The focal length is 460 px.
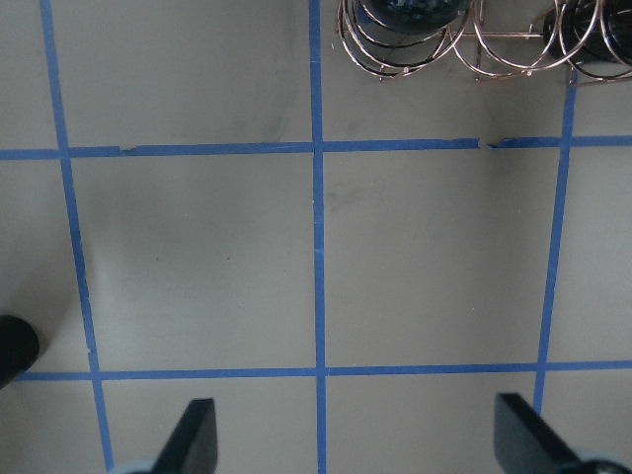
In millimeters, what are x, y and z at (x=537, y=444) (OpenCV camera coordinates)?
(55, 54, 116)

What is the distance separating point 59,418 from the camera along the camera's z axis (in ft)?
1.677

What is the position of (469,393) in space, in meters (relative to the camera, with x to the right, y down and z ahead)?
(0.163, 0.176, 0.502)

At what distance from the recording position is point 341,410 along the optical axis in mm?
507

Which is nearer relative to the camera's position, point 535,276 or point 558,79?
point 558,79

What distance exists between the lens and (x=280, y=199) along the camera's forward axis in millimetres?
451

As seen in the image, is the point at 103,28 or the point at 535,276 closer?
the point at 103,28

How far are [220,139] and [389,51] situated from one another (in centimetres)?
17.7

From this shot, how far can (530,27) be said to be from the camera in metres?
0.412

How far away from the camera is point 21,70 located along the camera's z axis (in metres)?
0.423

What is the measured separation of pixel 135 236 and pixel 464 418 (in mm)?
406

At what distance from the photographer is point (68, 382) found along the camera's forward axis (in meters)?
0.501

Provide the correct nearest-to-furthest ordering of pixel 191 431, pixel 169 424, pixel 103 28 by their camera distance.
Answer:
pixel 191 431 → pixel 103 28 → pixel 169 424

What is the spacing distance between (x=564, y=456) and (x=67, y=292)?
488 mm

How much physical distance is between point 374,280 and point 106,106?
1.023ft

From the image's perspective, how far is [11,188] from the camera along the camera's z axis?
44.9 cm

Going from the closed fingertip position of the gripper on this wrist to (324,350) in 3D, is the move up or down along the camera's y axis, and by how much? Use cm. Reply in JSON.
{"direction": "down", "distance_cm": 6.4}

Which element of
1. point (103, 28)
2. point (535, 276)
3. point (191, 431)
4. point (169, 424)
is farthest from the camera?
point (169, 424)

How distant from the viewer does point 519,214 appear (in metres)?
0.454

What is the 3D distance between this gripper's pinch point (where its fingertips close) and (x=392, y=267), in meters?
0.315

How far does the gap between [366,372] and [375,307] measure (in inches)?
3.01

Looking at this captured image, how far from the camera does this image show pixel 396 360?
493mm

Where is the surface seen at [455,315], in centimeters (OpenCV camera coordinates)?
(14.1, 8.6, 48.0)

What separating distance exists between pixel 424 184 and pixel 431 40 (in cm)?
13.1

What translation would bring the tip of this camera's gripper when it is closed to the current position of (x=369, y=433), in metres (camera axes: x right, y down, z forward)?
(0.043, 0.164, 0.355)

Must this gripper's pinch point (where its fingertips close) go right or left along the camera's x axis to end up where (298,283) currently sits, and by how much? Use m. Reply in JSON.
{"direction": "left", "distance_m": 0.035}
